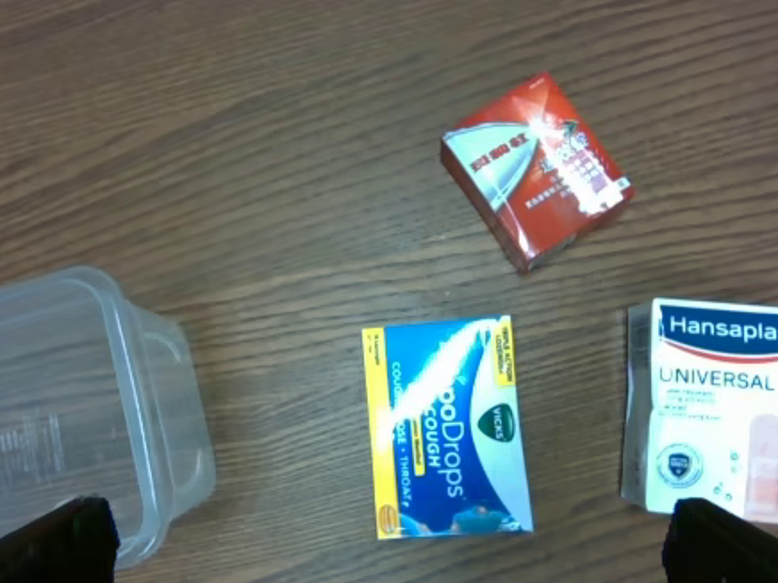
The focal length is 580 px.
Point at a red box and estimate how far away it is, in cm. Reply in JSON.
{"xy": [536, 172], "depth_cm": 31.9}
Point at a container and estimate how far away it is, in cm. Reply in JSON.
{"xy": [8, 403], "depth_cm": 35.9}
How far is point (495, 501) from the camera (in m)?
0.30
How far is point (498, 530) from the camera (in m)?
0.30
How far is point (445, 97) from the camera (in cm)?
36.1
